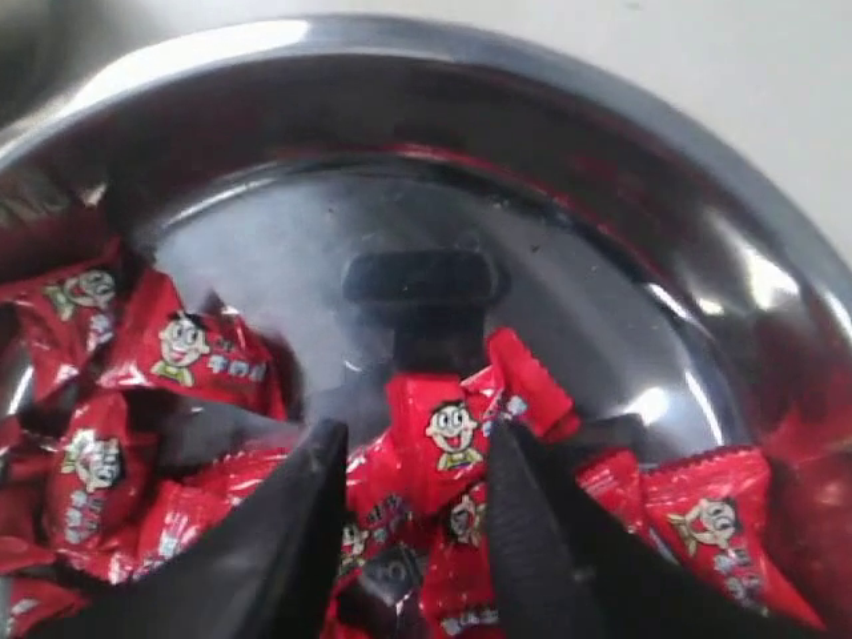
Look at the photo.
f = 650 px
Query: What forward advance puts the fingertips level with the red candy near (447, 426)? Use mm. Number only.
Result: 25
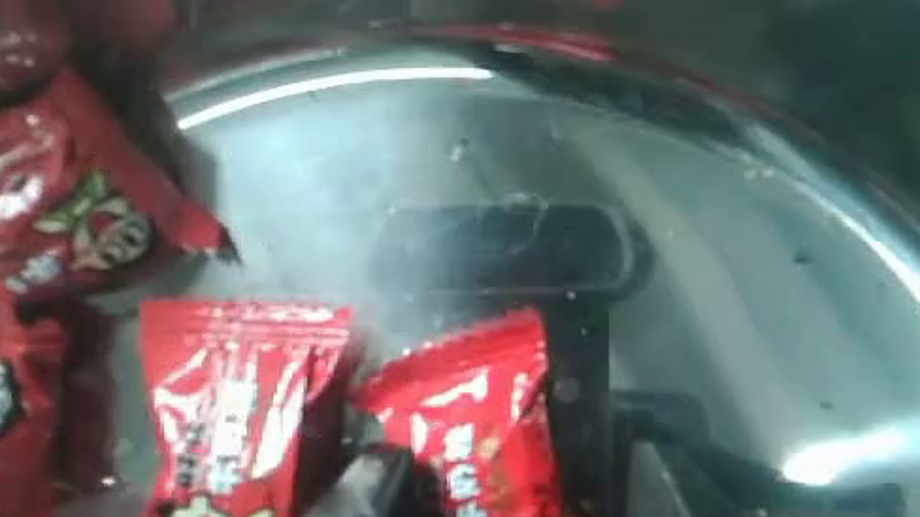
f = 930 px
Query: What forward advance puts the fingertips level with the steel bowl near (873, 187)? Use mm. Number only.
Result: 20
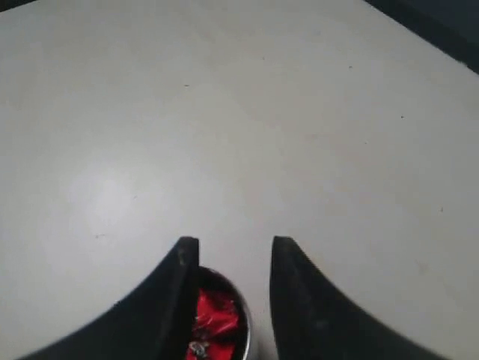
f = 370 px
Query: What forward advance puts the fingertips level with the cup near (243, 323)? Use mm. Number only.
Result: 40
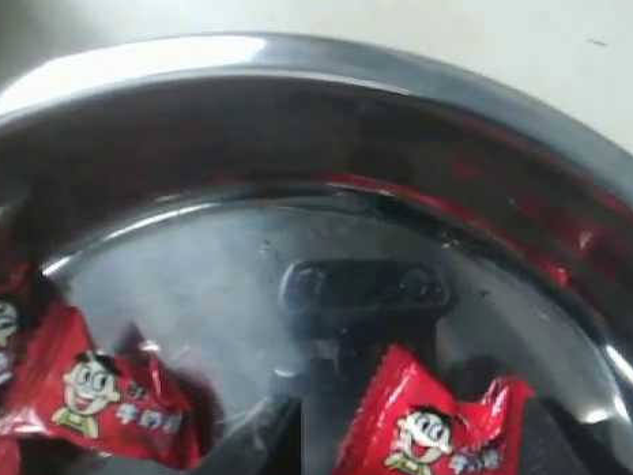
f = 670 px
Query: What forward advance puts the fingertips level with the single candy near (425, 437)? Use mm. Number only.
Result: 19
